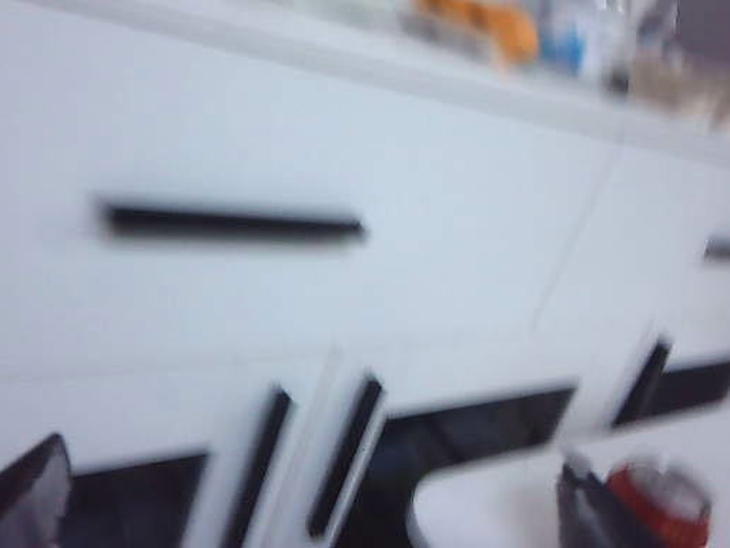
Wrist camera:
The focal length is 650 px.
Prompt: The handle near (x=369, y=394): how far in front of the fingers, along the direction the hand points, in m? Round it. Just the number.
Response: 0.28

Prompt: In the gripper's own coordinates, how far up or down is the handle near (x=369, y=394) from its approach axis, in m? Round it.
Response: down 0.27

